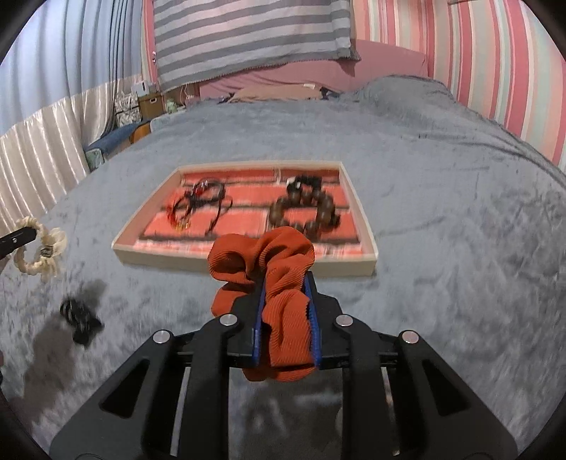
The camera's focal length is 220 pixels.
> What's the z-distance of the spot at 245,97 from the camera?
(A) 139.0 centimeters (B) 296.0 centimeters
A
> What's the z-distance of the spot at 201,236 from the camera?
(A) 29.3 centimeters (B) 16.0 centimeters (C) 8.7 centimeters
A
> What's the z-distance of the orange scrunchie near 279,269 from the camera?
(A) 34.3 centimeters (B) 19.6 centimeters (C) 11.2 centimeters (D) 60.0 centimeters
C
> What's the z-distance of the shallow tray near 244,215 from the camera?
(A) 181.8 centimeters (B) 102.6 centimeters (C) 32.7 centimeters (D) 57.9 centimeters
C
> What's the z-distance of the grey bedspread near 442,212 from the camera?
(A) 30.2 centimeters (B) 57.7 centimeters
A
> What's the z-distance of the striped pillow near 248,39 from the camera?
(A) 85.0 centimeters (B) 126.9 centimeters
B
